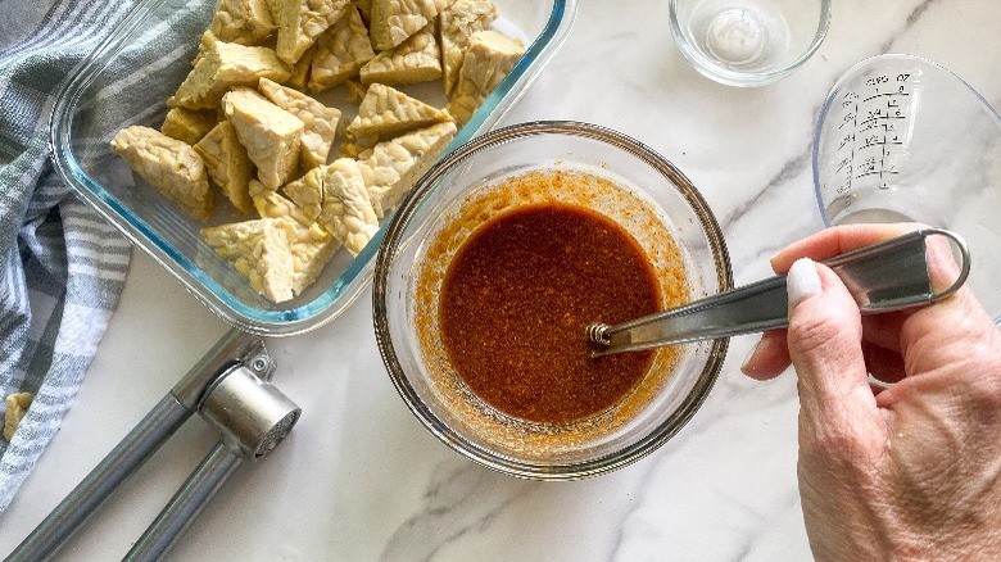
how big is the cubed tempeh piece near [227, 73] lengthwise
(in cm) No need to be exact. about 5 centimeters
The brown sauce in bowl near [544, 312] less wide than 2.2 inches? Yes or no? no
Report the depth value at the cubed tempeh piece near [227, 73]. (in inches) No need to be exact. about 24 inches
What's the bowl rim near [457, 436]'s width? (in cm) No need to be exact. about 14 centimeters
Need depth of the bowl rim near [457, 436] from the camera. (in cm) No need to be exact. about 57 centimeters
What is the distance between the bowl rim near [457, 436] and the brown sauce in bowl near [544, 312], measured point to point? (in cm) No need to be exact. about 6 centimeters
